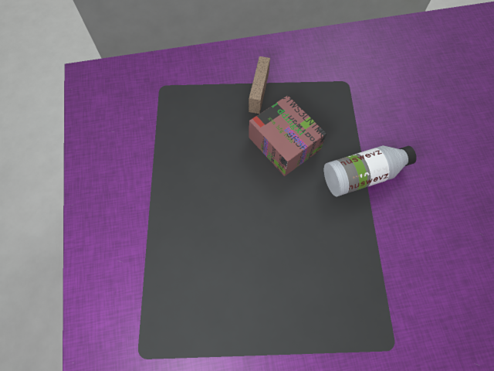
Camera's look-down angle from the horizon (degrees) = 66
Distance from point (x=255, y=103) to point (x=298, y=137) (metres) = 0.11
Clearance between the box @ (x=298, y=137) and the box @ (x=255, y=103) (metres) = 0.03
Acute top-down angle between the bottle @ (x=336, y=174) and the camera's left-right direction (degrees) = 19
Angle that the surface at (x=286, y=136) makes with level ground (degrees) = 0
